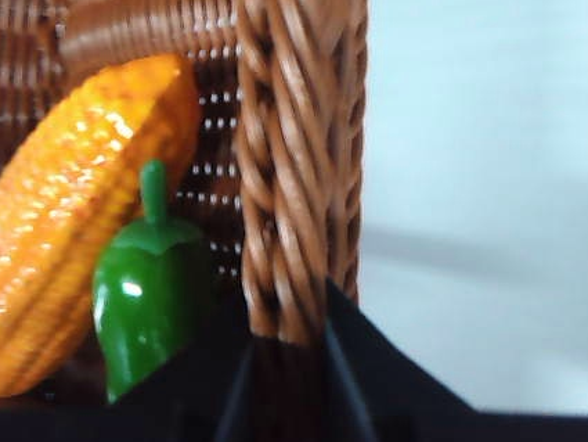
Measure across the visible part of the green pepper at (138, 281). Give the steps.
Real span ≈ 2.9 cm
Edges: (93, 281), (209, 281)
Span in pixels = 209 - 93 = 116 px
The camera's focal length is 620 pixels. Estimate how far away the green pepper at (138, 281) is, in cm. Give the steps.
Distance from the camera = focal length × real span / span in pixels = 620 × 2.9 / 116 = 15.5 cm
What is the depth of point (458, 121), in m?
0.273
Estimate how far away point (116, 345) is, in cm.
15.4
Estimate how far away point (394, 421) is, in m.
0.069
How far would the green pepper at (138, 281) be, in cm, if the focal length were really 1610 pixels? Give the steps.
Distance from the camera = focal length × real span / span in pixels = 1610 × 2.9 / 116 = 40.2 cm
